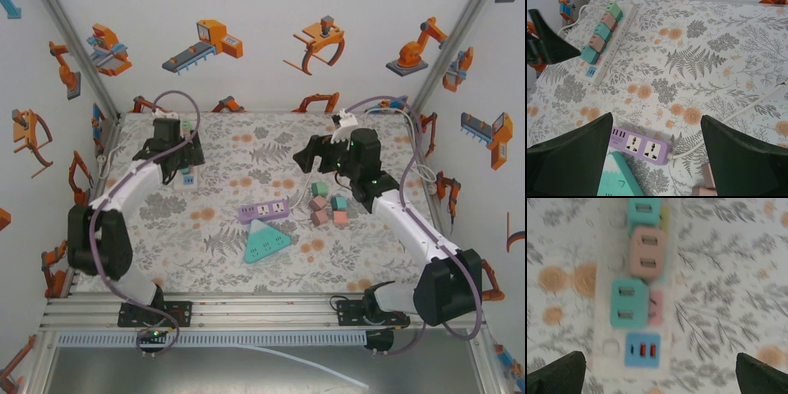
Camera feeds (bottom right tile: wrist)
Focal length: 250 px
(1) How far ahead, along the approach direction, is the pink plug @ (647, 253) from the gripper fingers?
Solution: Roughly 8.7cm.
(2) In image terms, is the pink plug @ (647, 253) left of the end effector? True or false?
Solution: True.
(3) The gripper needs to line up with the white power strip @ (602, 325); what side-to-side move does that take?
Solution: Left: 5.6cm.
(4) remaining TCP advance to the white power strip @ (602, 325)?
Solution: Roughly 7.3cm.
